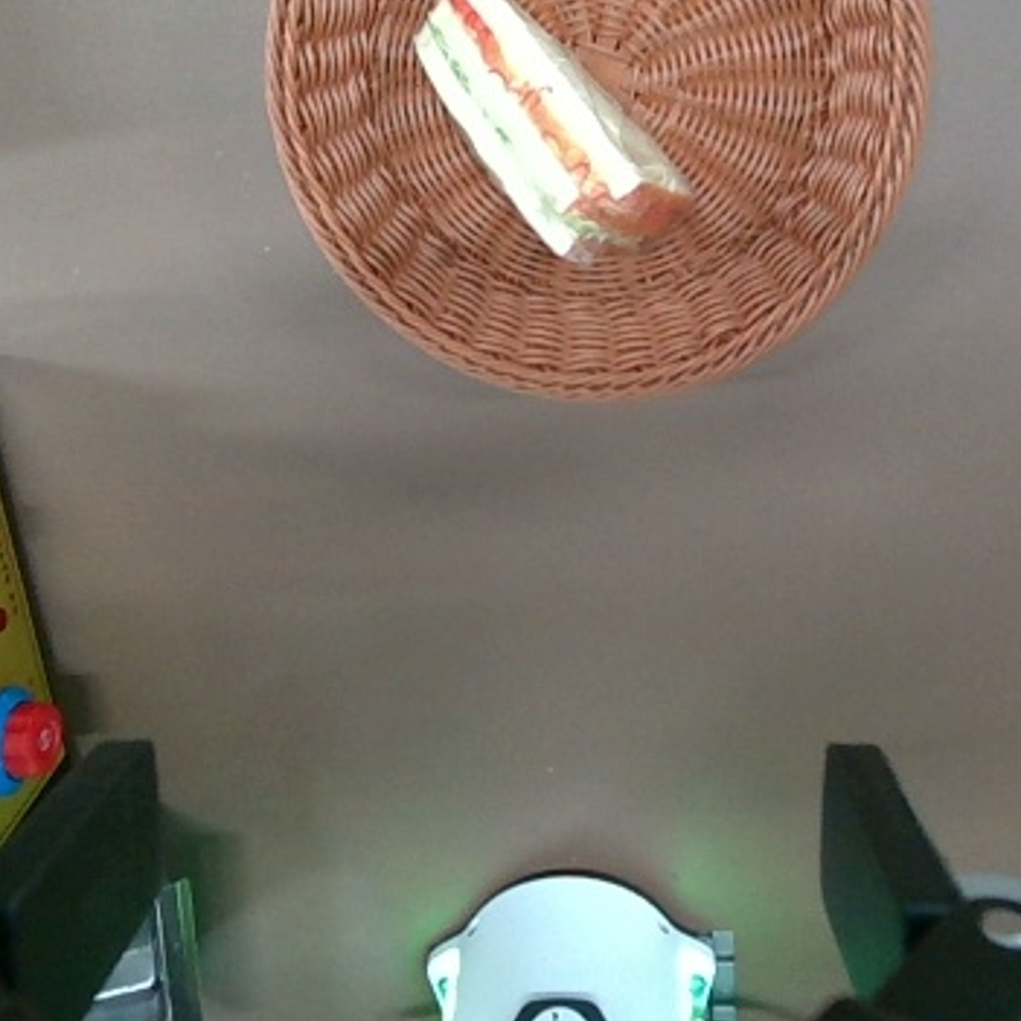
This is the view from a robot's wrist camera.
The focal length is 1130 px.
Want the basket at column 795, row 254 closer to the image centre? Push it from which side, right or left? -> right
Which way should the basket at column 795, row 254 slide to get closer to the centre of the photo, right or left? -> left
